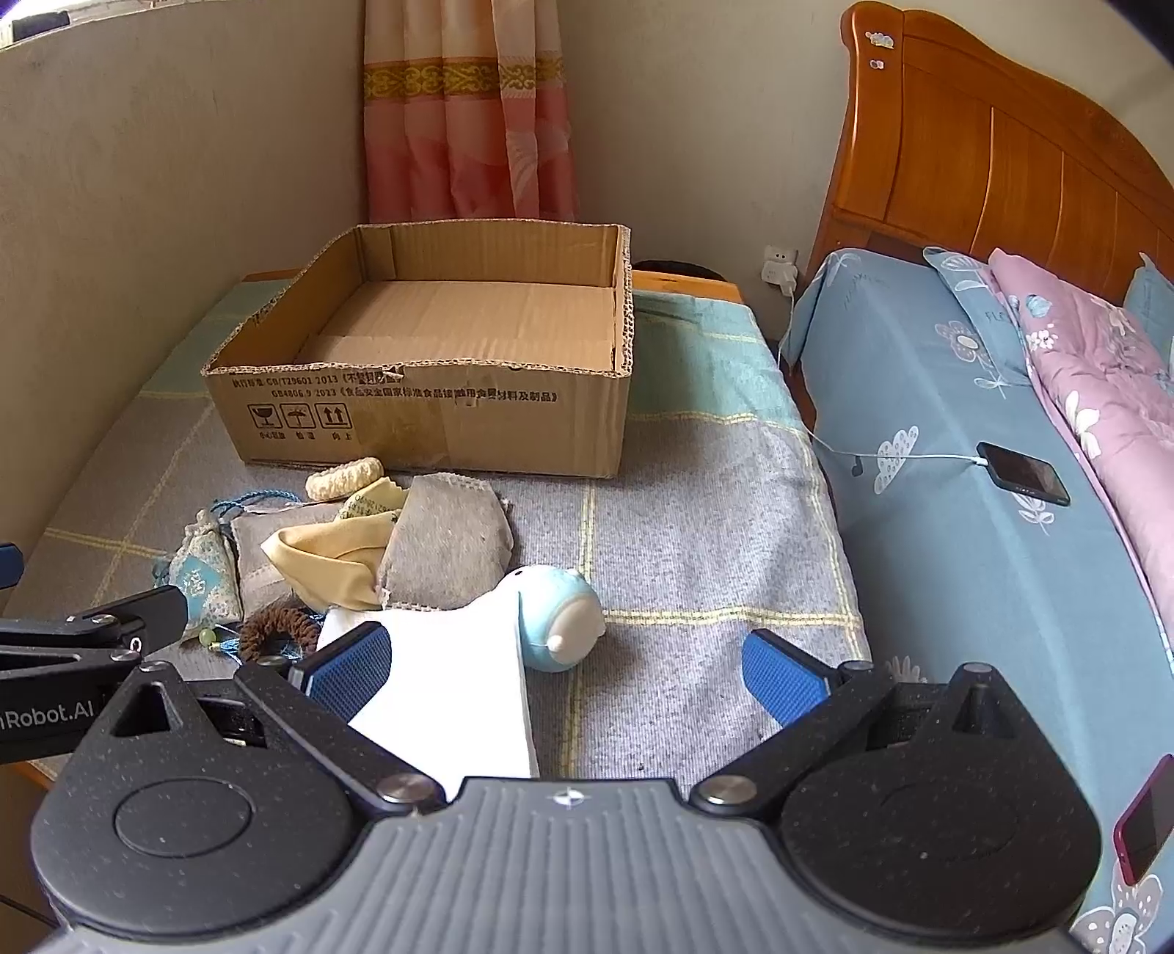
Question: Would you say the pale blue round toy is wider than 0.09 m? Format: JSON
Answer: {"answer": false}

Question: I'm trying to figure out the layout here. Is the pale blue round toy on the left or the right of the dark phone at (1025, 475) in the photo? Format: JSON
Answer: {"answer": "left"}

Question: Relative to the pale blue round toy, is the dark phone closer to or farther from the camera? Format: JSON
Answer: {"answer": "farther"}

